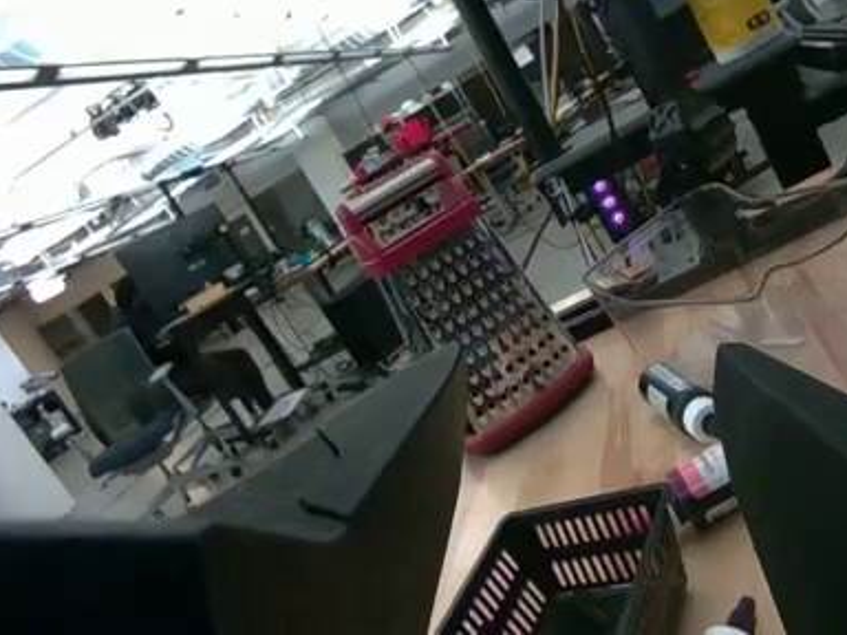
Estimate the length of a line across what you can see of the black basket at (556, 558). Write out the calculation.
Real size ≈ 11.1 cm
Edges: (479, 558), (680, 558)
Size in pixels = 680 - 479 = 201 px
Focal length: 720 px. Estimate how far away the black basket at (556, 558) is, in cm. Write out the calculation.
Distance = focal length * real size / size in pixels = 720 * 11.1 / 201 = 39.8 cm
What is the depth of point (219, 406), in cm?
378.8
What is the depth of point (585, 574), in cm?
39.8
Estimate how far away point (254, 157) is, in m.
4.872
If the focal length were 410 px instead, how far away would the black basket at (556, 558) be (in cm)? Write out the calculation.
Distance = focal length * real size / size in pixels = 410 * 11.1 / 201 = 22.6 cm
